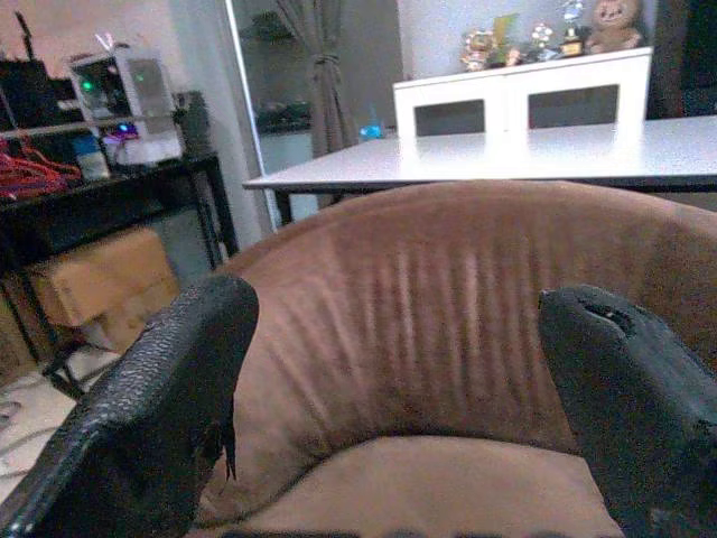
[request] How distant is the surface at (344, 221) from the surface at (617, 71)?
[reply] approx. 0.937 meters
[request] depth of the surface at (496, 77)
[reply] approx. 1.334 meters
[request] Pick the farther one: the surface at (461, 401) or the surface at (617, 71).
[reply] the surface at (617, 71)
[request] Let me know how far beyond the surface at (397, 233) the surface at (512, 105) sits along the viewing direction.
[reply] approx. 0.623 meters
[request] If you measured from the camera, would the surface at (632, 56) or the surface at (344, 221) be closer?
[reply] the surface at (344, 221)
